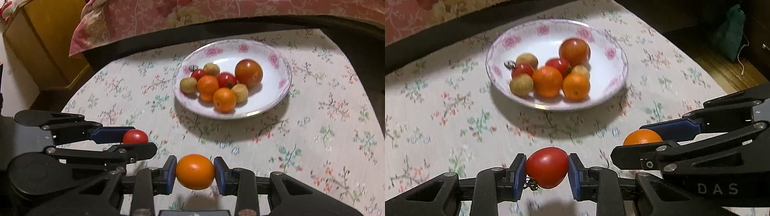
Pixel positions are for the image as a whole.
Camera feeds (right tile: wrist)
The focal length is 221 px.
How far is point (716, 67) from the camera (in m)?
0.83
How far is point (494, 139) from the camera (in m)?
0.23
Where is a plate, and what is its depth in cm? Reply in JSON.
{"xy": [612, 83], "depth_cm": 26.0}
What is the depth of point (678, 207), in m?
0.06
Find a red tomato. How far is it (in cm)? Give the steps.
Location: (547, 167)
Endpoints: (534, 180), (563, 150)
Apparent size = √((563 − 534)² + (180 − 150)²) = 42 px
Physical size ≈ 2.9 cm
Distance = focal length × physical size ÷ apparent size = 221 × 2.9 ÷ 42 = 15.3 cm
